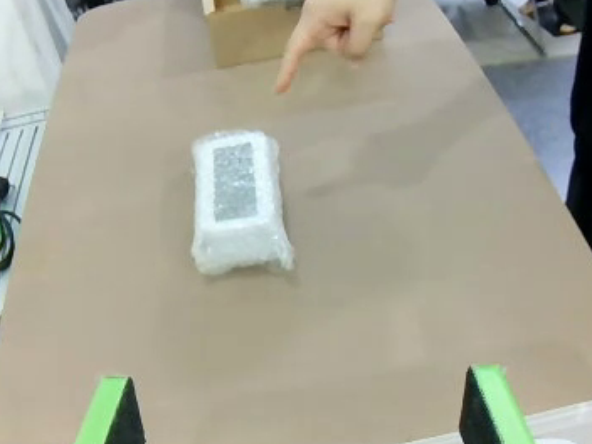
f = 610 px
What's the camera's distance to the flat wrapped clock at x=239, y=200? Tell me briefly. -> Approximately 575 millimetres.
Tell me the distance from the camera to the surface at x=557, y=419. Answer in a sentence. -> The surface at x=557, y=419 sits about 349 millimetres away.
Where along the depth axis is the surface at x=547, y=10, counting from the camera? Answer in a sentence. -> It's roughly 2418 millimetres from the lens.
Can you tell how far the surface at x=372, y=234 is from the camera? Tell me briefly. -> About 602 millimetres.
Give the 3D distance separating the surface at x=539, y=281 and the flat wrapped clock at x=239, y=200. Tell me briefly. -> Roughly 290 millimetres in a straight line.
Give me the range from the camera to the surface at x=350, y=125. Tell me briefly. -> Approximately 719 millimetres.
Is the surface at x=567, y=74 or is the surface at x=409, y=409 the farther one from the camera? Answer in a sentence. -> The more distant is the surface at x=567, y=74.
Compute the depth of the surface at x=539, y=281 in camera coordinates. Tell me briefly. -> 538 millimetres, roughly.
